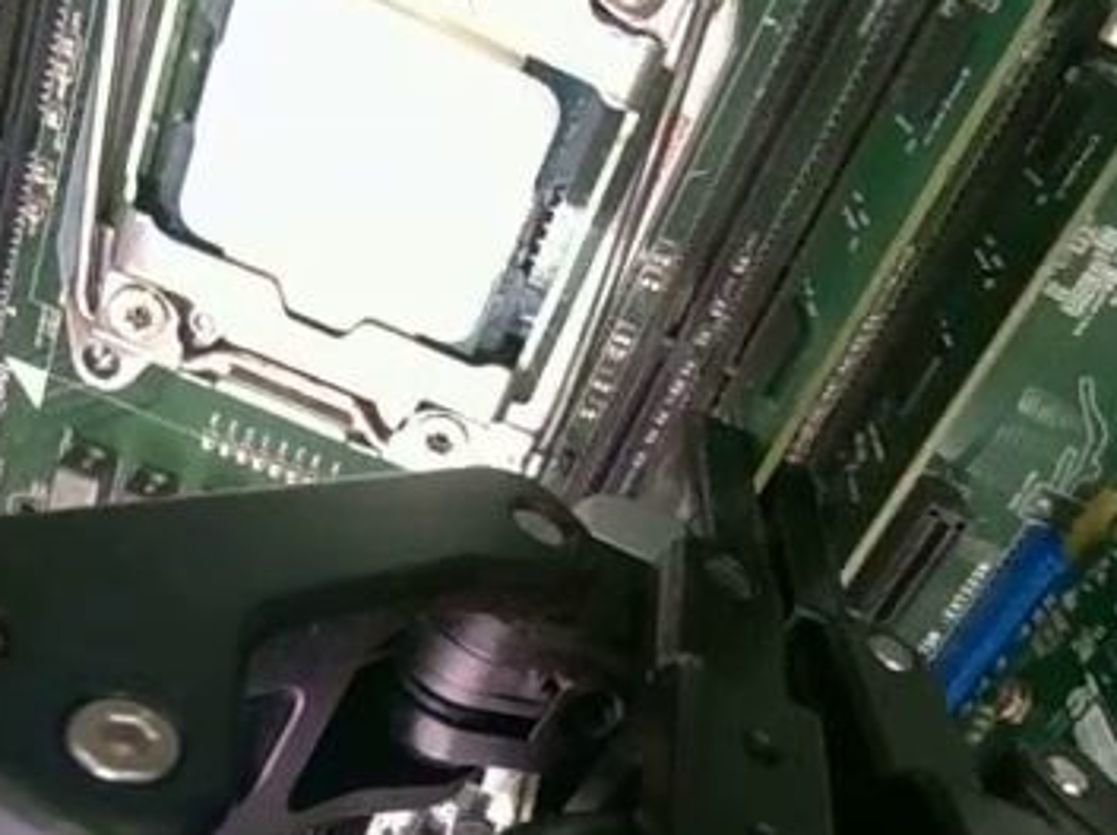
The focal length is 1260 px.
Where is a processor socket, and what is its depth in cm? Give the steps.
Location: (406, 86)
Edges: (96, 99), (674, 173)
Span in the image = √((674 - 96)² + (173 - 99)²) = 583 px
Physical span ≈ 7.7 cm
Depth = focal length × physical span / span in the image = 1260 × 7.7 / 583 = 16.6 cm
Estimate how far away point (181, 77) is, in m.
0.160
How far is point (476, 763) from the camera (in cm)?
10.9
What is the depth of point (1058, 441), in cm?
18.8
